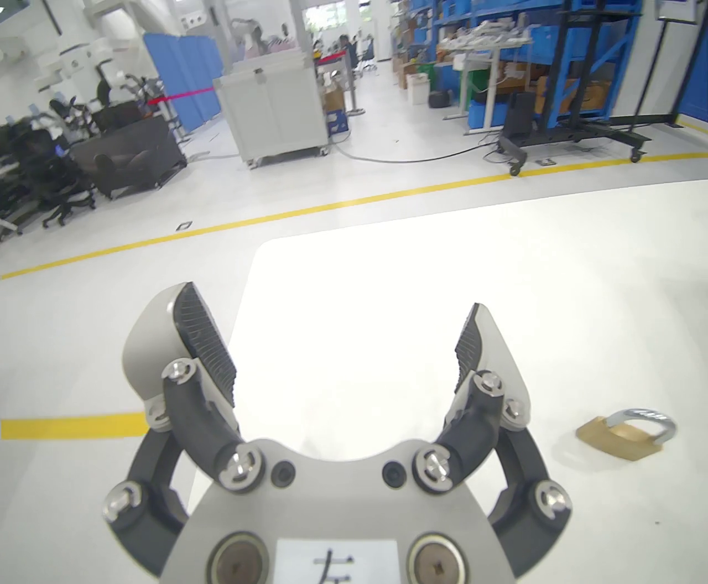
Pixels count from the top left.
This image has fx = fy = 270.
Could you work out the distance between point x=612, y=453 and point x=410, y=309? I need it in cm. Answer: 21.0 centimetres
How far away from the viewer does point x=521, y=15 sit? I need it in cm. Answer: 245.1 centimetres
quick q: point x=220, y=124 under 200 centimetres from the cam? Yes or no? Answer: no
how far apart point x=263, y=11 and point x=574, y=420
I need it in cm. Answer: 362.5 centimetres
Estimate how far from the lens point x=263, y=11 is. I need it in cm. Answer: 232.2 centimetres
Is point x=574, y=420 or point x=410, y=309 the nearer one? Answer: point x=574, y=420
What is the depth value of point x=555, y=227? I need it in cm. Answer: 37.6 centimetres
